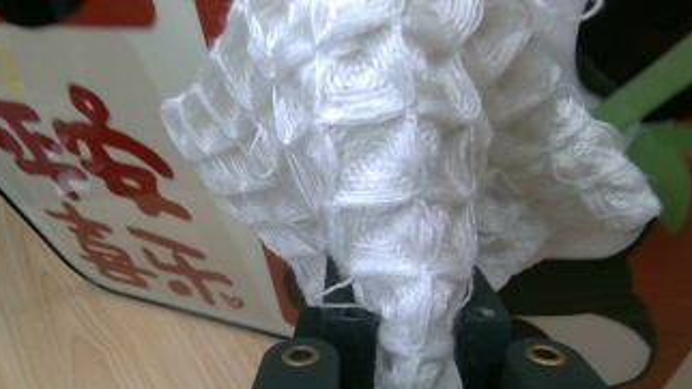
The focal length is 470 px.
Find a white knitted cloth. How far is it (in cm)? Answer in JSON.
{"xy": [385, 134], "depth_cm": 6.9}
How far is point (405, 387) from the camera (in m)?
0.07
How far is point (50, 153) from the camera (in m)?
0.18
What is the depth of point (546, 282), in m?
0.13
